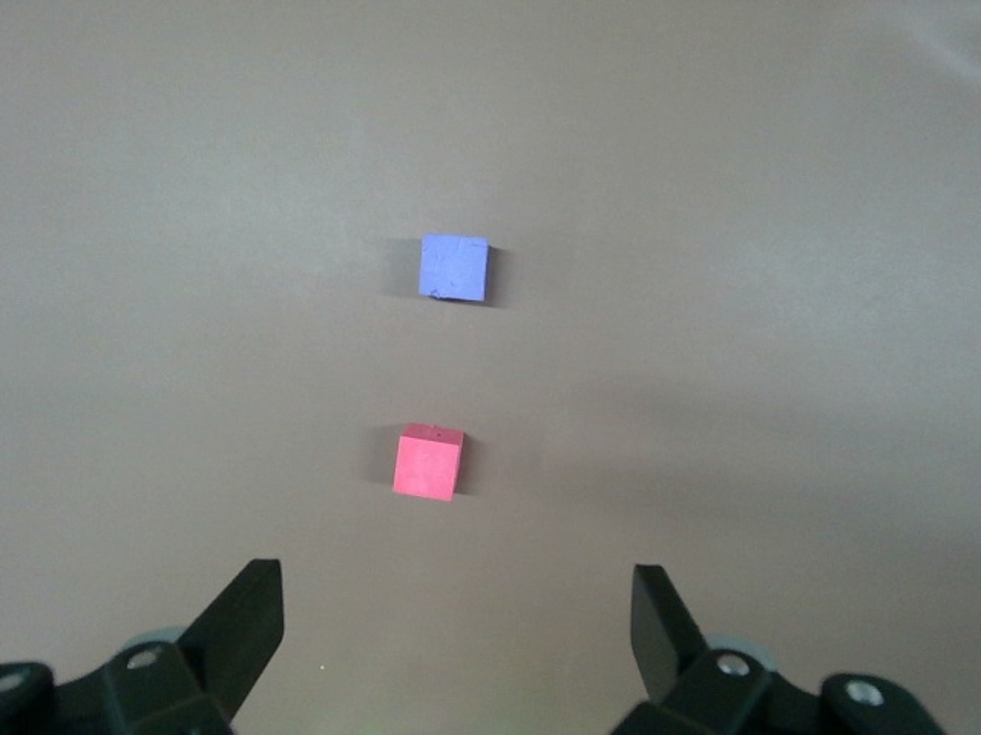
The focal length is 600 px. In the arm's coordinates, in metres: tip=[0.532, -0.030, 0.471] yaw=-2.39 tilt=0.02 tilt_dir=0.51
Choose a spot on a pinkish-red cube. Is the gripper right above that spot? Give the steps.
Pinkish-red cube: at (426, 466)
Spot straight below the gripper: (493, 394)
Offset right in the image: about -0.066 m
Offset up in the image: about -0.063 m
Image right, in the arm's axes = (cos(yaw), sin(yaw)) = (cos(-2.39), sin(-2.39)) = (-0.731, -0.683)
Image up, in the arm's axes = (-sin(yaw), cos(yaw)) = (0.683, -0.731)
Move = offset right * image right + offset up * image up = -0.066 * (-0.731, -0.683) + (-0.063) * (0.683, -0.731) = (0.005, 0.091) m
New position = tip + move = (0.532, -0.030) + (0.005, 0.091) = (0.537, 0.061) m
Length of the move = sqrt(0.005^2 + 0.091^2) = 0.091 m
Lined up (within 0.02 m)? 0.091 >= 0.02, so no
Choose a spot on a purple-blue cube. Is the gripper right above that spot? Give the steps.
Purple-blue cube: at (454, 259)
Spot straight below the gripper: (493, 394)
Offset right in the image: about -0.033 m
Offset up in the image: about 0.138 m
Image right, in the arm's axes = (cos(yaw), sin(yaw)) = (cos(-2.39), sin(-2.39)) = (-0.731, -0.683)
Image up, in the arm's axes = (-sin(yaw), cos(yaw)) = (0.683, -0.731)
Move = offset right * image right + offset up * image up = -0.033 * (-0.731, -0.683) + 0.138 * (0.683, -0.731) = (0.118, -0.078) m
New position = tip + move = (0.532, -0.030) + (0.118, -0.078) = (0.650, -0.108) m
Length of the move = sqrt(0.118^2 + (-0.078)^2) = 0.141 m
Lined up (within 0.02 m)? 0.141 >= 0.02, so no
